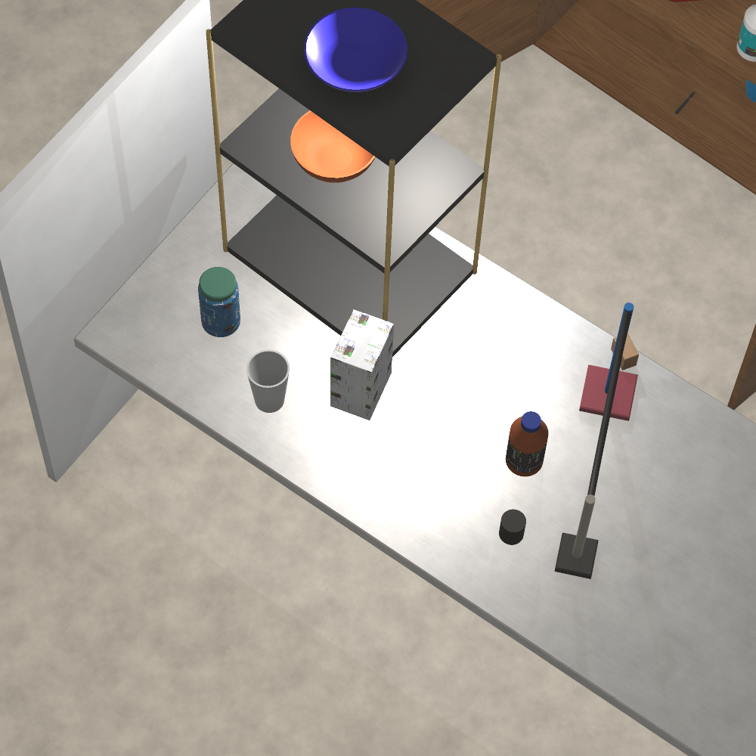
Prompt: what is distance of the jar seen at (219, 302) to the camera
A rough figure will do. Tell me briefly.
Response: Depth: 11 feet.

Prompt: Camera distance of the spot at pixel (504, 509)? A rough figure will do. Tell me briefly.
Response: Close to 11 feet.

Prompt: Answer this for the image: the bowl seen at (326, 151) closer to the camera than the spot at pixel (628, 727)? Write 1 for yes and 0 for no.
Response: 1

